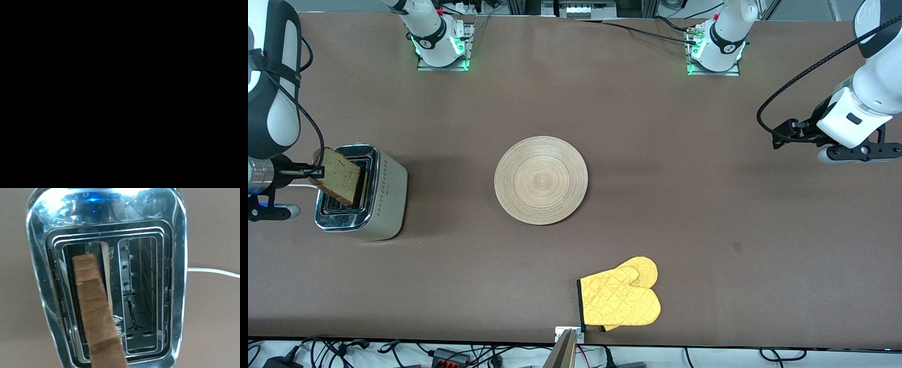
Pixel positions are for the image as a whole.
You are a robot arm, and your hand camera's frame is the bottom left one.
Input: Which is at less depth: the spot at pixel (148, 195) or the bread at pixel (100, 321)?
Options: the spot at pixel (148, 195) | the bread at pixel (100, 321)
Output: the bread at pixel (100, 321)
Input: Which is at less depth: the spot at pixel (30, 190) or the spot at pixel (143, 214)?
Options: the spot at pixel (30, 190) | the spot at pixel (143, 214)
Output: the spot at pixel (143, 214)
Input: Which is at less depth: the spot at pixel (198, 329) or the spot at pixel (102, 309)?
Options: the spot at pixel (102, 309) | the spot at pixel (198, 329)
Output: the spot at pixel (102, 309)
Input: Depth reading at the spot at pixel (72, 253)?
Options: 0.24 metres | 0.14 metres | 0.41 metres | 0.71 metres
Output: 0.24 metres
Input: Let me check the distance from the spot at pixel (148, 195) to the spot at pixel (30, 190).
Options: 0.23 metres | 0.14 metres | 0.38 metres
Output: 0.23 metres
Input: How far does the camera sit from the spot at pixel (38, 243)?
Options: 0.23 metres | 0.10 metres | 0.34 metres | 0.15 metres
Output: 0.23 metres
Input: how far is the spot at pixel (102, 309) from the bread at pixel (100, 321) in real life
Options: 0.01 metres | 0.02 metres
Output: 0.01 metres
